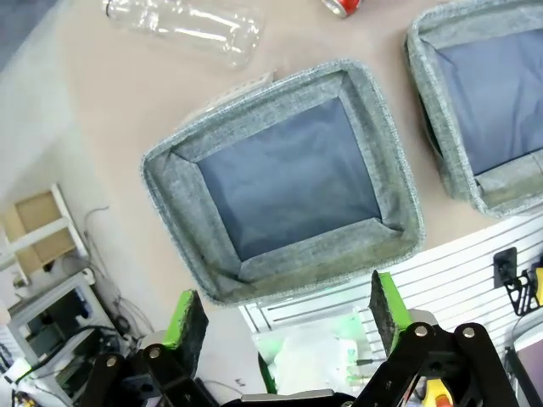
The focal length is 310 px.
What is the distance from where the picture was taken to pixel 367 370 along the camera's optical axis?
57.8cm

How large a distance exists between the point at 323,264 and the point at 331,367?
0.26 m

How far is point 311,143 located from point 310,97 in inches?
2.28

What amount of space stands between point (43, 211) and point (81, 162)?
37.2 cm

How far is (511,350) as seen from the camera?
1.694ft

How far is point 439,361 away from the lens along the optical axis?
3.26 inches

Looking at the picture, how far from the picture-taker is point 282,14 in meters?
0.33

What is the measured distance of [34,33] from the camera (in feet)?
4.29

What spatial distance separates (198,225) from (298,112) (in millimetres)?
201

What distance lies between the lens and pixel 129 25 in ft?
1.22

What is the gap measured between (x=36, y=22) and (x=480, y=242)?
243.7 cm

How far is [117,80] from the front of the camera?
0.40 meters

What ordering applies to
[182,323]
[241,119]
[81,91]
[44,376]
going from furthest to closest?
1. [44,376]
2. [81,91]
3. [241,119]
4. [182,323]

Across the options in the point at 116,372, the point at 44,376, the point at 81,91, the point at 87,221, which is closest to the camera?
the point at 116,372

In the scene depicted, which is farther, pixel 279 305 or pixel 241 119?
pixel 279 305

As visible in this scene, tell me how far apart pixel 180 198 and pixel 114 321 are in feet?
5.97

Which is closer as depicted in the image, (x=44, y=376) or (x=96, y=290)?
(x=44, y=376)

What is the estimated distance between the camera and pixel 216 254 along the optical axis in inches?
16.84

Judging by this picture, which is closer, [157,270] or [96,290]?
[157,270]

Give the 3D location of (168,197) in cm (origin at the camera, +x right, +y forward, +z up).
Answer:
(-13.6, 38.9, 1.4)

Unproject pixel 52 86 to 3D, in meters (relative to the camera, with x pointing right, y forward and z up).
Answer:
(-1.286, 1.376, 0.717)

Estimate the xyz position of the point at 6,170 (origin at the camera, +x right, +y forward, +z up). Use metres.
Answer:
(-1.949, 1.642, 0.281)

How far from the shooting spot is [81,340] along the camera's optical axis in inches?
54.85
